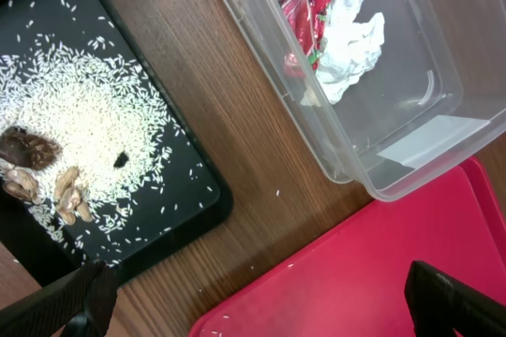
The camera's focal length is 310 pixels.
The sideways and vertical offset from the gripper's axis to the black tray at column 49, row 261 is 20.7 centimeters left and 13.8 centimeters down.
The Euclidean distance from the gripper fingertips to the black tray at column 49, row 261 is 29.2 centimeters.
